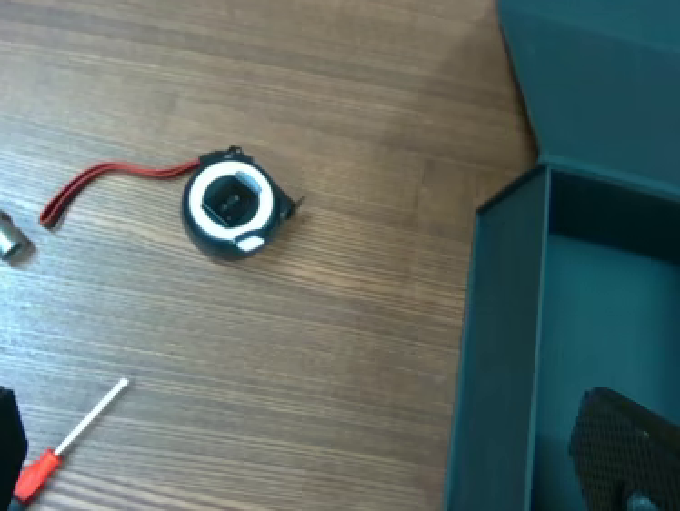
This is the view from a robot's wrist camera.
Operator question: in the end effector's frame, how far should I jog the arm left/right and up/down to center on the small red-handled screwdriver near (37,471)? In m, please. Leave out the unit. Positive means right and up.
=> -0.129, -0.170
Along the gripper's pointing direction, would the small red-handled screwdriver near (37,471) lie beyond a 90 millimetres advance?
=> yep
